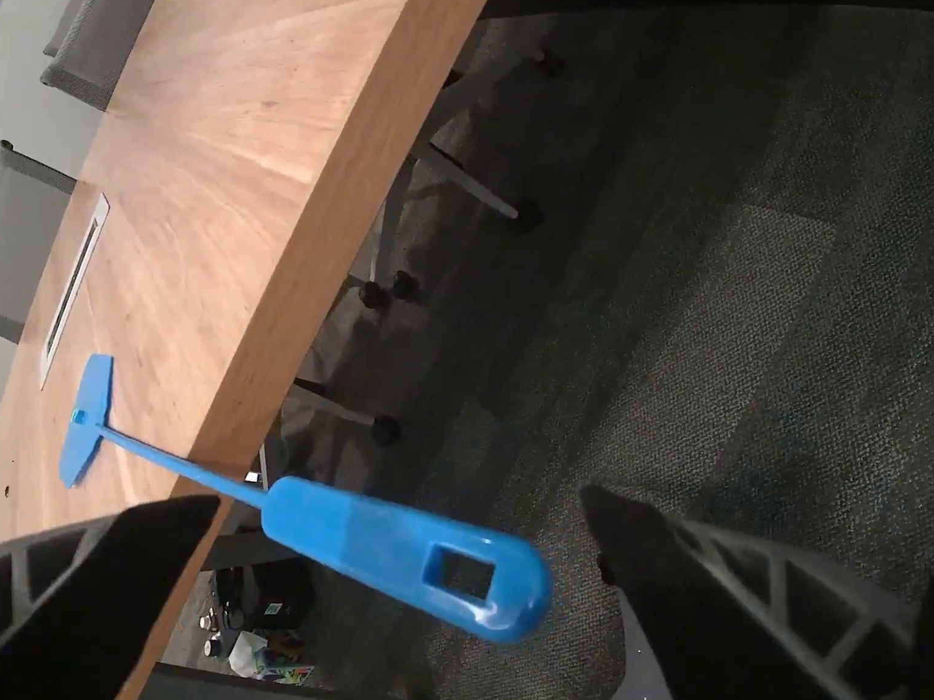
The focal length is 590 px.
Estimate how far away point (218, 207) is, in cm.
34.3
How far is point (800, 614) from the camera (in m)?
0.07
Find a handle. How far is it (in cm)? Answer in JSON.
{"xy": [383, 544], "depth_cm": 14.9}
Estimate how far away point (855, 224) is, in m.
0.72
